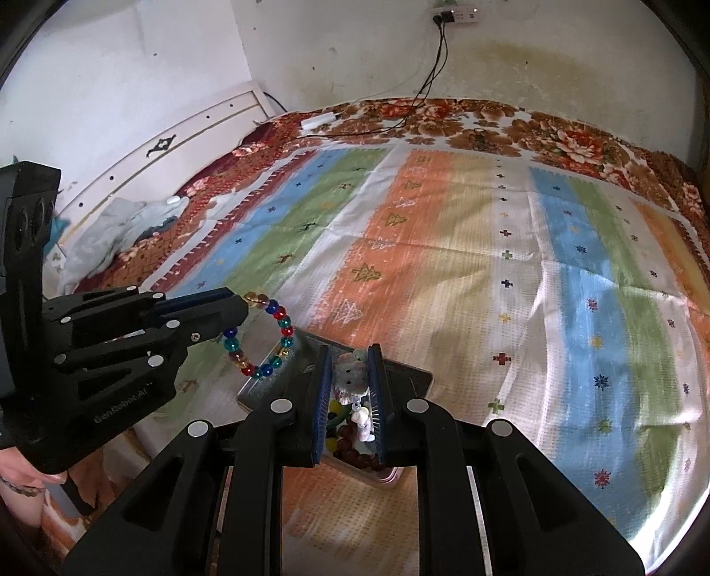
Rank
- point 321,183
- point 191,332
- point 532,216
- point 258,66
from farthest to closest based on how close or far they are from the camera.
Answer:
point 258,66 > point 321,183 > point 532,216 > point 191,332

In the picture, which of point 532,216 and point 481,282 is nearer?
point 481,282

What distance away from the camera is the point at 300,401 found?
8.4 centimetres

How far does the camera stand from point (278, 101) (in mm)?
1083

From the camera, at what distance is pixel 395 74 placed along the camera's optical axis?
809 mm

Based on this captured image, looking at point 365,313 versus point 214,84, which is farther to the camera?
point 214,84

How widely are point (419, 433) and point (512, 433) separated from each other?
28 mm

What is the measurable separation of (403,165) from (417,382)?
1.804 feet

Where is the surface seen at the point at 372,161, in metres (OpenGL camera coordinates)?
(0.048, 0.327, -0.639)

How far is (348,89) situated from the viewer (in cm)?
93.2

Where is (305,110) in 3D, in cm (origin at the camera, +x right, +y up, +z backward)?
(-23.2, 86.2, -108.4)

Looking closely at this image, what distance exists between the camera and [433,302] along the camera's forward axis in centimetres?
32.4

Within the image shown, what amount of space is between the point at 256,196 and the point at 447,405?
612 millimetres

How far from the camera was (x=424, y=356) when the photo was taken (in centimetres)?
27.8

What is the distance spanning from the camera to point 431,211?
0.454 meters

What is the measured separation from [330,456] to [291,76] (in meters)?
1.392

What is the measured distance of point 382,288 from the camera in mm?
355

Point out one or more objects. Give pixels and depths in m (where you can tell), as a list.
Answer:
- striped cloth (487,266): 0.343 m
- white adapter (318,118): 0.954 m
- headboard (176,145): 0.777 m
- dark red bead bracelet (355,456)
- metal tray (416,372)
